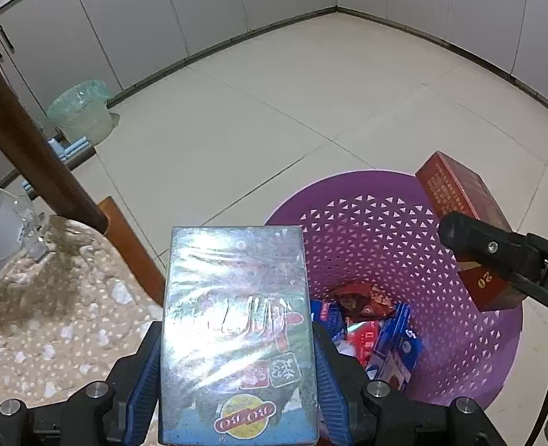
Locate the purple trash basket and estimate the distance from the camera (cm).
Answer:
[366, 236], 30.8 cm

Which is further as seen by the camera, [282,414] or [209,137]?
[209,137]

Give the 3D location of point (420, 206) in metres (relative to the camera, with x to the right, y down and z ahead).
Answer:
(0.134, -0.017, 0.261)

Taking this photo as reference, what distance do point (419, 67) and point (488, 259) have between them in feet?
4.723

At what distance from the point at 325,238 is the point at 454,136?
2.916 feet

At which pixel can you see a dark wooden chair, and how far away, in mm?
[2, 89], 122 mm

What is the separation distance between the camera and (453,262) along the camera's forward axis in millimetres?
256

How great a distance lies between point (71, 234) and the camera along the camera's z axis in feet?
0.661

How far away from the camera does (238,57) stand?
1.355 m

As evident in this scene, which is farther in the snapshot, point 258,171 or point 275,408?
point 258,171

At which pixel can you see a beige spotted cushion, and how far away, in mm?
[38,347], 172 mm

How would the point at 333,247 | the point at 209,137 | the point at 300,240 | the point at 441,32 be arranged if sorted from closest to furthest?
the point at 300,240 → the point at 333,247 → the point at 209,137 → the point at 441,32

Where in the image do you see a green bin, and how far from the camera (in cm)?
(83, 112), 96.0 cm

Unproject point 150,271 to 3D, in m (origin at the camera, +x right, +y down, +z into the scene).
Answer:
(-0.088, 0.035, 0.209)

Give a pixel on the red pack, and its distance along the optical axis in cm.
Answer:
(461,200), 14.1 cm

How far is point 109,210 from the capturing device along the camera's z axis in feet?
0.833

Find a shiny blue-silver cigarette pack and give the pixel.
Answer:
[237, 342]

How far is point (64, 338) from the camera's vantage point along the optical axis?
175 millimetres

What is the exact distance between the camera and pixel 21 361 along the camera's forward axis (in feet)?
0.542

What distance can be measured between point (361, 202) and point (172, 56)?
140.8 centimetres

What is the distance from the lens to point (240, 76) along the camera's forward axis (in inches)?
48.44

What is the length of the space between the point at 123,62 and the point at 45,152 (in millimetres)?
1297

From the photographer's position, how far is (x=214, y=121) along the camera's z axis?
103.7 centimetres
